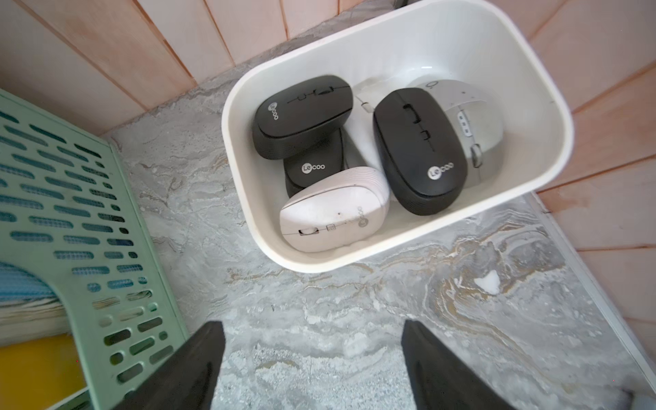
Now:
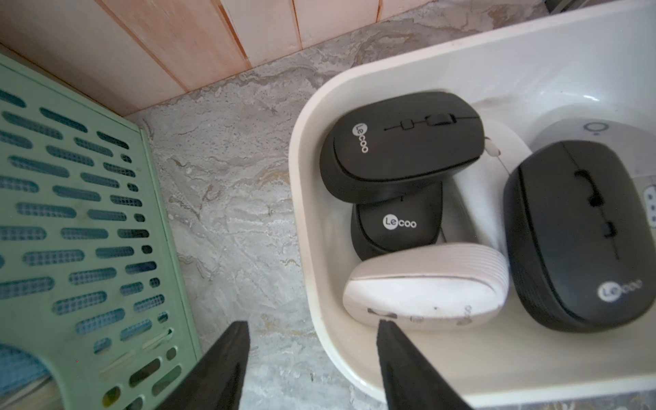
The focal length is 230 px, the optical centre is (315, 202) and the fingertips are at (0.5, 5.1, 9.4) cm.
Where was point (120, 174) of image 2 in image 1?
[95, 175]
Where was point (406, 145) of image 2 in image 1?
[302, 109]
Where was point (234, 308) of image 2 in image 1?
[204, 269]
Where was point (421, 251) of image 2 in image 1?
[325, 179]
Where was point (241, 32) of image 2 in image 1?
[183, 59]
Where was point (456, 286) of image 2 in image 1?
[346, 192]
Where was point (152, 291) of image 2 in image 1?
[131, 260]
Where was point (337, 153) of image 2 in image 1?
[259, 125]
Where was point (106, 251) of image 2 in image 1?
[90, 226]
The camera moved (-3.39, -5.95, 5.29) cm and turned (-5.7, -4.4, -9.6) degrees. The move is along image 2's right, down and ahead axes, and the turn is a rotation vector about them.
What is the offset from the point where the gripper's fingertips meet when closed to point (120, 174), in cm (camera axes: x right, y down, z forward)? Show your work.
In image 1: (95, 175)
Lens distortion: small
With the camera's turn undone = (95, 175) rotated by (5.7, 4.4, 9.6) degrees = (131, 120)
Shift in y = 120 − 174 = -54 px
Pixels from centre = 120 − 202 = -82 px
Depth = (focal length × move down − pixels from centre × move ahead) ÷ shift = (230 × (-5.95) − (-82) × 5.29) ÷ (-54) = (-1368.5 − (-433.78)) ÷ (-54) = -934.72 ÷ (-54) = 17.3 cm
Right of the camera = (x − centre x) × depth ÷ focal length = (120 − 315) × 17.3 ÷ 230 = -14.7 cm
Down from the camera = (y − centre y) × depth ÷ focal length = (174 − 202) × 17.3 ÷ 230 = -2.1 cm
Offset = (right, down, depth) − fingertips = (-14.7, -2.1, 17.3) − (0.5, 5.1, 9.4) = (-15.2, -7.2, 7.9) cm
Would closing now pinch that exact spot? no
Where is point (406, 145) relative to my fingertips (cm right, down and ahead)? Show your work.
In image 1: (302, 109)
Lens distortion: small
With the camera's turn undone = (302, 109) rotated by (5.7, 4.4, 9.6) degrees = (338, 82)
Shift in x = 338 − 406 = -68 px
Pixels from centre = 338 − 315 = 23 px
Depth = (focal length × move right − pixels from centre × move ahead) ÷ shift = (230 × (-3.39) − 23 × 5.29) ÷ (-68) = (-779.7 − 121.67) ÷ (-68) = -901.37 ÷ (-68) = 13.3 cm
Right of the camera ≈ 5.3 cm
Down from the camera ≈ -3.1 cm
Offset = (right, down, depth) − fingertips = (5.3, -3.1, 13.3) − (0.5, 5.1, 9.4) = (4.8, -8.2, 3.9) cm
Would closing now pinch that exact spot? no
